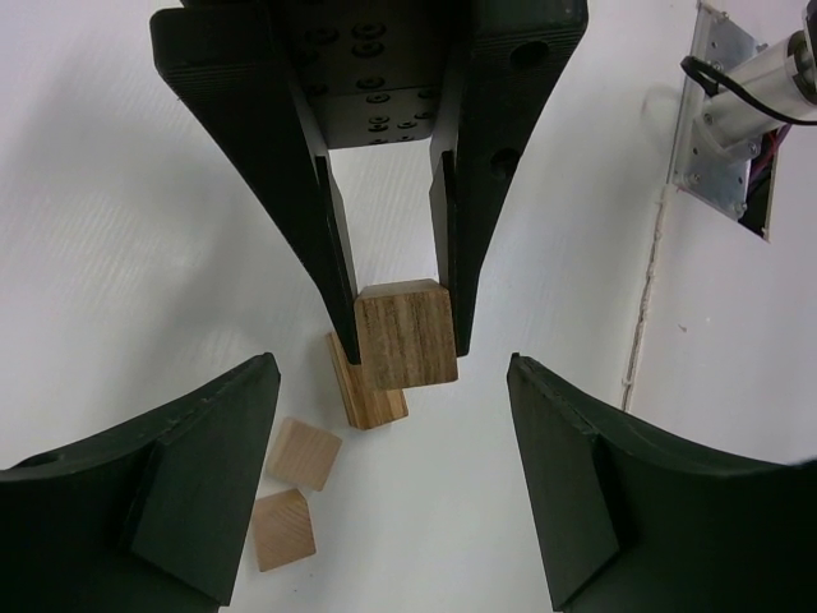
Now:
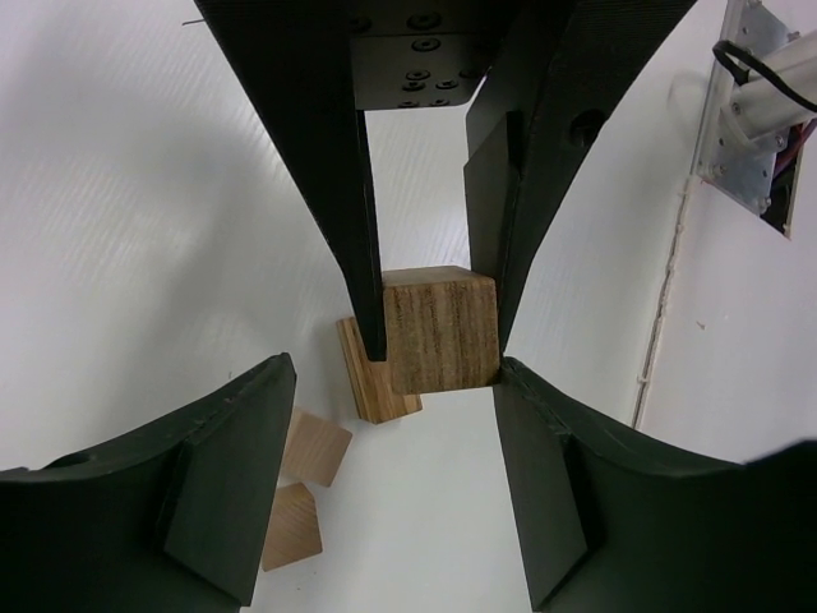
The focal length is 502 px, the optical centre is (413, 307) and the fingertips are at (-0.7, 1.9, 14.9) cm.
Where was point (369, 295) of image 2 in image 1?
[342, 307]
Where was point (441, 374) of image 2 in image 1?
[405, 373]
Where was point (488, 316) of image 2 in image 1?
[444, 321]
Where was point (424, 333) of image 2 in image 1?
[389, 337]
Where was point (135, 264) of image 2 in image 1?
[136, 287]
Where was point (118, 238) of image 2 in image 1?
[119, 263]
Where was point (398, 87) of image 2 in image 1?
[365, 129]
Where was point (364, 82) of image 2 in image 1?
[334, 127]
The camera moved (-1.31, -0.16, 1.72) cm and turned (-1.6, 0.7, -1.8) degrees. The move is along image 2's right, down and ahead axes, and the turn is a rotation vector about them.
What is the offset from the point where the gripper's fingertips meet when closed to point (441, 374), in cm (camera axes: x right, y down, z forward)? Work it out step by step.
Same point in image 1: (405, 373)
Lens distortion: small
With the camera's turn undone = (405, 373) rotated by (1.6, -0.7, 1.8) degrees = (397, 358)
Disparity in x = 397 - 441 = -44 px
Pixels from centre = 397 - 413 = -16 px
Depth = (focal length * move right - pixels from centre * move ahead) / disparity = (502 * (-1.31) - (-16) * 1.72) / (-44) = (-657.62 - (-27.52)) / (-44) = -630.1 / (-44) = 14.3 cm
Right of the camera = (x - centre x) * depth / focal length = (441 - 413) * 14.3 / 502 = 0.8 cm
Down from the camera = (y - centre y) * depth / focal length = (374 - 307) * 14.3 / 502 = 1.9 cm
Offset = (right, down, depth) - fingertips = (0.8, 1.9, 14.3) - (-0.7, 1.9, 14.9) = (1.5, 0.0, -0.6) cm
Would closing now pinch that exact spot? yes
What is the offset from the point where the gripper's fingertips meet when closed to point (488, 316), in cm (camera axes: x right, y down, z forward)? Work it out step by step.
Same point in image 1: (444, 321)
Lens distortion: small
With the camera's turn undone = (444, 321) rotated by (1.6, -0.7, 1.8) degrees = (438, 308)
Disparity in x = 438 - 488 = -50 px
Pixels from centre = 438 - 413 = 25 px
Depth = (focal length * move right - pixels from centre * move ahead) / disparity = (502 * (-1.31) - 25 * 1.72) / (-50) = (-657.62 - 43) / (-50) = -700.62 / (-50) = 14.0 cm
Right of the camera = (x - centre x) * depth / focal length = (488 - 413) * 14.0 / 502 = 2.1 cm
Down from the camera = (y - centre y) * depth / focal length = (316 - 307) * 14.0 / 502 = 0.3 cm
Offset = (right, down, depth) - fingertips = (2.1, 0.3, 14.0) - (-0.7, 1.9, 14.9) = (2.8, -1.6, -0.9) cm
Would closing now pinch that exact spot? maybe
